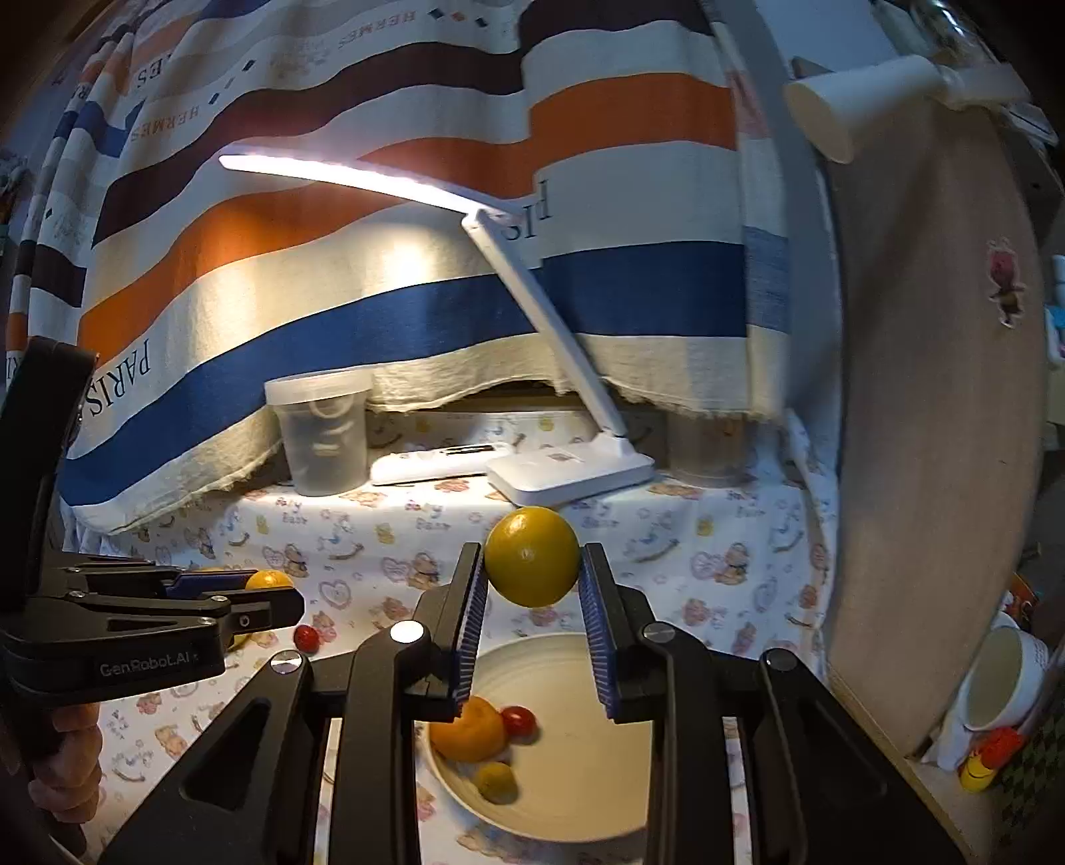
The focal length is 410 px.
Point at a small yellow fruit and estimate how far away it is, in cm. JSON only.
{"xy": [530, 551], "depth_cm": 11.0}
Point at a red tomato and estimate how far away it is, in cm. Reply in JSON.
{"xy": [519, 722], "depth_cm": 22.9}
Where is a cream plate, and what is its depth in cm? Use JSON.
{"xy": [582, 776], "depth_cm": 19.5}
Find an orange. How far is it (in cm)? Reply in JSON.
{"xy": [474, 737], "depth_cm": 19.7}
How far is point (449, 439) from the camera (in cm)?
41.3
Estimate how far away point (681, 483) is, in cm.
33.3
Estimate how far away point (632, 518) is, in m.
0.31
